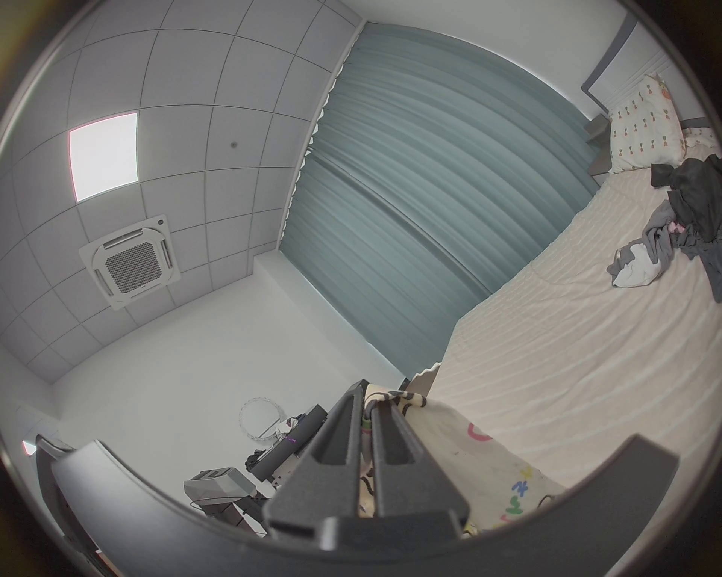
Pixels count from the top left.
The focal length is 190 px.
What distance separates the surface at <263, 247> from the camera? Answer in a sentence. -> Along the camera's viewing axis, the surface at <263, 247> is 2.82 m out.
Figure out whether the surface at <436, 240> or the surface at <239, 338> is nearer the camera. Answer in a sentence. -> For the surface at <239, 338> versus the surface at <436, 240>, closer to the camera is the surface at <436, 240>.
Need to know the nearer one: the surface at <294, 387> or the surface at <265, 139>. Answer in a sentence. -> In the comparison between the surface at <294, 387> and the surface at <265, 139>, the closer to the camera is the surface at <265, 139>.
